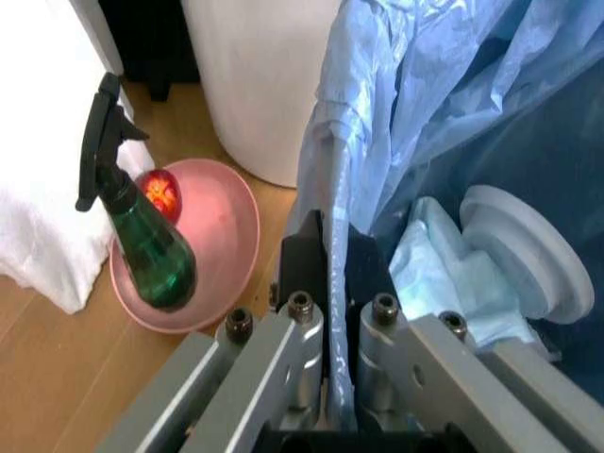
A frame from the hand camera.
distance camera the surface at (221, 204)
Give it in metres. 0.518 m
What's the range from the camera to the surface at (545, 136), in metres? 0.197 m
What's the depth of the surface at (110, 393) in this frame, in metres? 0.413 m
Depth to the surface at (556, 123), please. Give it in metres. 0.190 m
Estimate the camera's range to the surface at (104, 239). Give it in metres. 0.462 m
Guess how far the surface at (79, 349) is from the lens. Give it in metres. 0.434 m
